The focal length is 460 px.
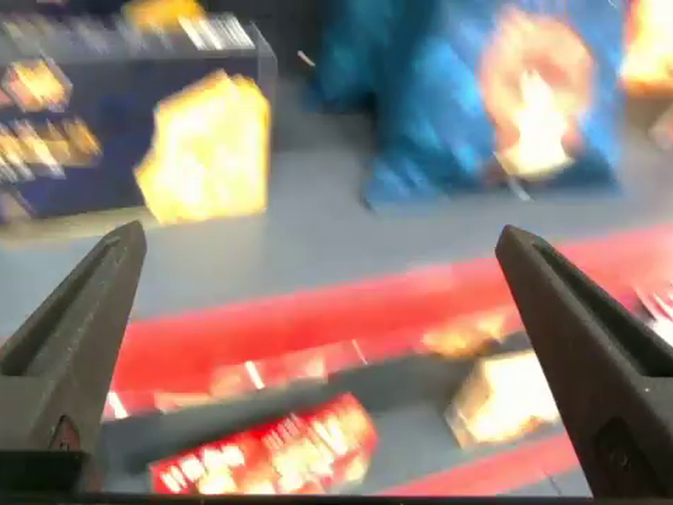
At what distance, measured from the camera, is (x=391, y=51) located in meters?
0.352

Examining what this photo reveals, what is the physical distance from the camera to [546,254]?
11.7 cm

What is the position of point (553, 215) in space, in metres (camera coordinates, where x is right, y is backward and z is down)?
(0.157, -0.350, -0.027)

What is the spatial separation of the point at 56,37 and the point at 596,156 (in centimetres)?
33.9

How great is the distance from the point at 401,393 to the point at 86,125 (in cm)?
57.9

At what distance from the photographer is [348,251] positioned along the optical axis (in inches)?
11.67

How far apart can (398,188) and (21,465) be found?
298 millimetres

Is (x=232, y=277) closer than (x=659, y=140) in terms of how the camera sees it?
Yes

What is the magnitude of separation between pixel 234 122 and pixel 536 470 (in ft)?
2.106

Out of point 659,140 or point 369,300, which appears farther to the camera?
point 659,140

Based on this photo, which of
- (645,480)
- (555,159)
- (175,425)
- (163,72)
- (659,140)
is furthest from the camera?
(175,425)

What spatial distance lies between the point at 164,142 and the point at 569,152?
0.270 meters

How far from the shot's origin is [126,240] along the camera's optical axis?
0.108 meters

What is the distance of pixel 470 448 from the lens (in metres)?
0.663

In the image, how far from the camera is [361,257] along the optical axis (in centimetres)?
29.5

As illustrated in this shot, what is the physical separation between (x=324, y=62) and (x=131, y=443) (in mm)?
514

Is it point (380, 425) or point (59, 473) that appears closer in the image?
point (59, 473)

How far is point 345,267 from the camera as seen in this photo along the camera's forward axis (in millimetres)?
287

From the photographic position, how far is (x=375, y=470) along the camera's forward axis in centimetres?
61.2

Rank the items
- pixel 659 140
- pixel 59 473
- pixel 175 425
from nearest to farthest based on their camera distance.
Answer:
pixel 59 473
pixel 659 140
pixel 175 425

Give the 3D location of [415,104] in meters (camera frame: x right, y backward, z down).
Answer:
(0.052, -0.314, -0.100)

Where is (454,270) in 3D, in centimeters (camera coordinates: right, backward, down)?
(7.4, -30.0, 1.1)

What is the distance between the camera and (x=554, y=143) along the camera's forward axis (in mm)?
320
